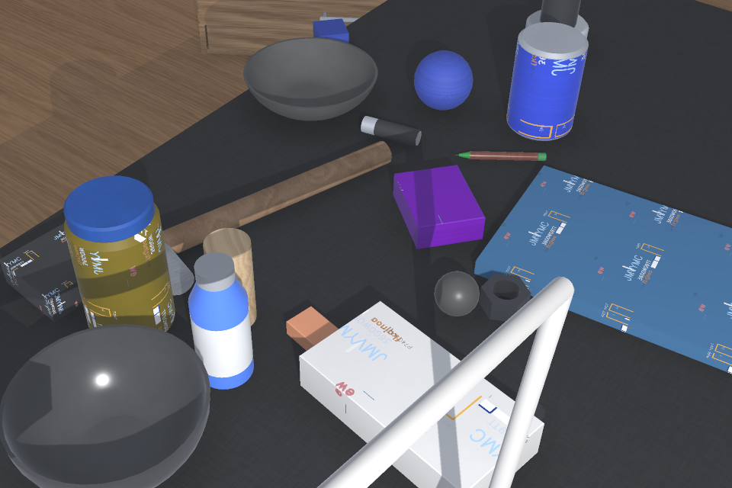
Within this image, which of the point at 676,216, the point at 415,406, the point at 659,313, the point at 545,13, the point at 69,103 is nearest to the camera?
the point at 415,406

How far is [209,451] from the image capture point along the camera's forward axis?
73.0cm

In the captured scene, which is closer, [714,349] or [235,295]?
[235,295]

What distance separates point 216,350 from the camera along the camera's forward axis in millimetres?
744

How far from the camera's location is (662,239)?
903mm

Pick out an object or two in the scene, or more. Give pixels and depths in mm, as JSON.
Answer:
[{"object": "box", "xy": [438, 207], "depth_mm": 912}, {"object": "ball", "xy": [457, 293], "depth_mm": 816}]

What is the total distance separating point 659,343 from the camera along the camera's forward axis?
0.82 m

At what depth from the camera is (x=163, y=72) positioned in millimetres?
2461

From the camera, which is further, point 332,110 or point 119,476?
point 332,110

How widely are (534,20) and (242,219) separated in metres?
0.49

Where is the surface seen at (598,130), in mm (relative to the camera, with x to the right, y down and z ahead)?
(262, -127, 1063)

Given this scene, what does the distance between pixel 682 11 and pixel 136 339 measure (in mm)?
895

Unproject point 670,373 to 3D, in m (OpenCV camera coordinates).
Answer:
(0.257, 0.109, 0.799)

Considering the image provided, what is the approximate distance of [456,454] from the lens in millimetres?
687

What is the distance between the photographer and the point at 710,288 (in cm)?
85.3

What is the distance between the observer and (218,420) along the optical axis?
75.2 centimetres

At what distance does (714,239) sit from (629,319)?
0.15m

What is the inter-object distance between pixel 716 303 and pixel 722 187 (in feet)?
0.66
